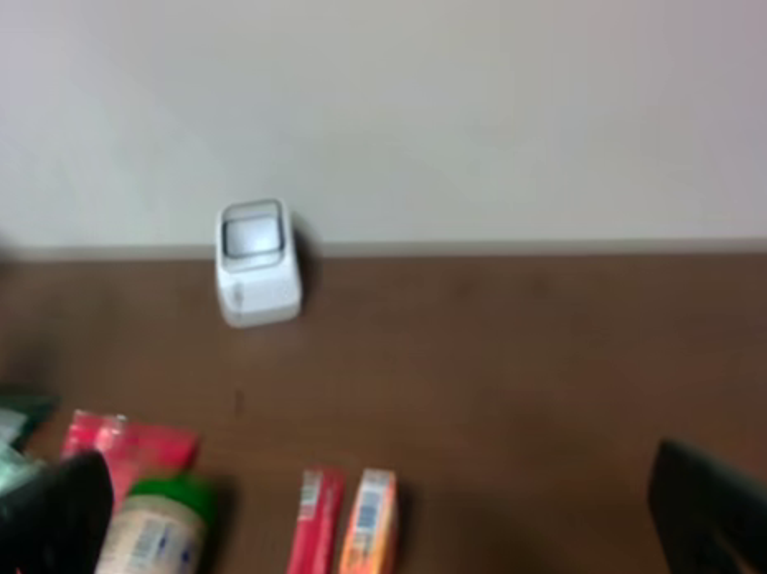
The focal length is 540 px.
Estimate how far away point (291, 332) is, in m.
0.594
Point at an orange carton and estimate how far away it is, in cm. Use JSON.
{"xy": [367, 561], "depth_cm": 33.3}
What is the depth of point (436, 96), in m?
0.590
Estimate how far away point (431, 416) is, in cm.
48.3
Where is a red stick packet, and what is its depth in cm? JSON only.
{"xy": [322, 480], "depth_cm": 42.8}
